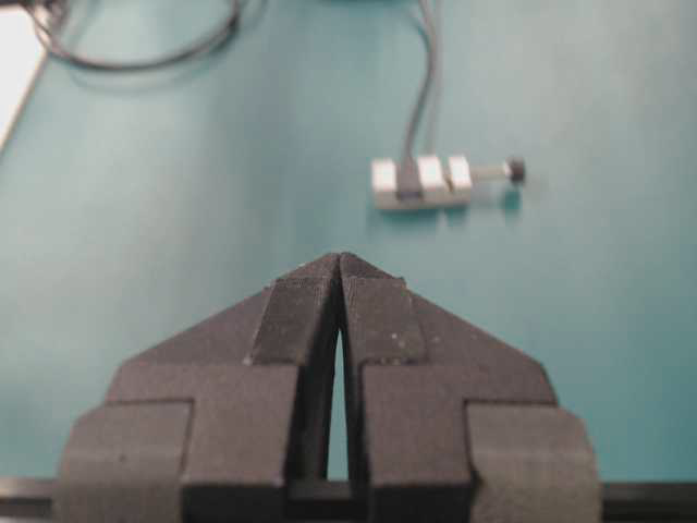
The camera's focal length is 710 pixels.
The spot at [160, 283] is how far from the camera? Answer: 426 millimeters
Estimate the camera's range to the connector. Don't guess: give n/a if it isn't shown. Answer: 453 millimeters
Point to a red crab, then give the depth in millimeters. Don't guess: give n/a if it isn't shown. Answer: n/a
